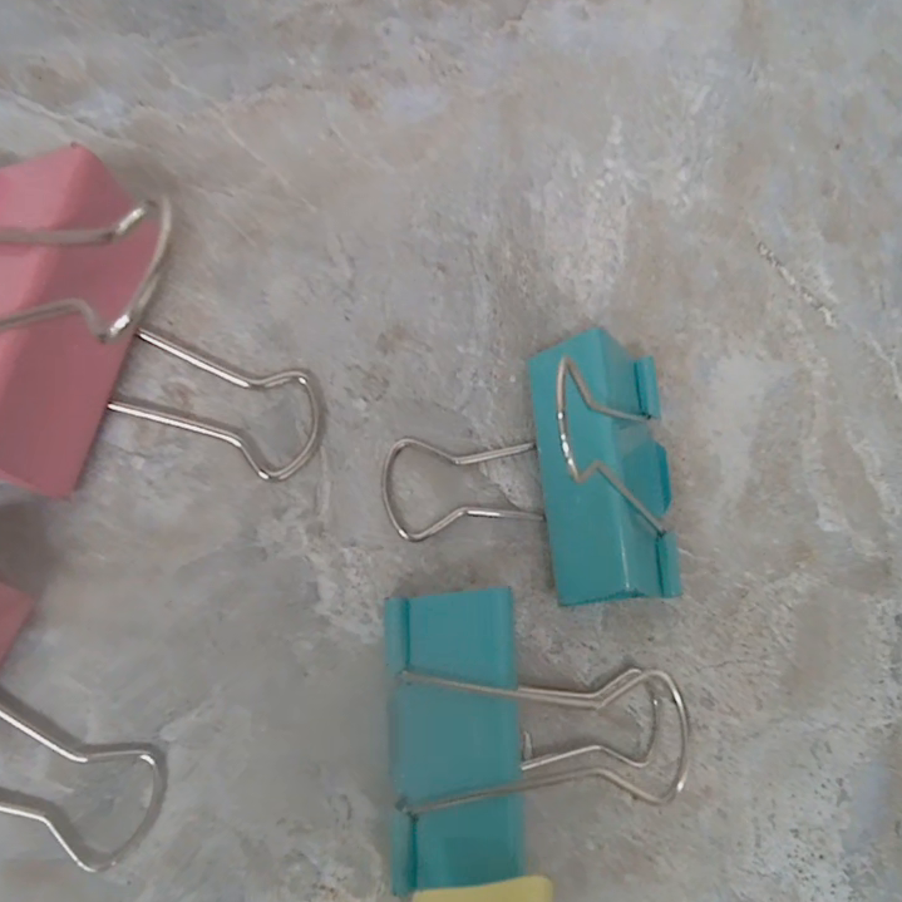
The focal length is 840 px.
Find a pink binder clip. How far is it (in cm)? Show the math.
Pixel: (24, 305)
Edges: (64, 494), (151, 204)
Span in the image = √((151 - 64)² + (494 - 204)²) = 303 px
Actual span ≈ 5.0 cm
Depth = focal length × actual span / span in the image = 840 × 5.0 / 303 = 13.9 cm
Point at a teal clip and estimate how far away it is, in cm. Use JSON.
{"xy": [601, 457], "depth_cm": 17.0}
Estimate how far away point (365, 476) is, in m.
0.171
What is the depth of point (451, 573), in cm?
17.4
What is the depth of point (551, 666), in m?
0.177
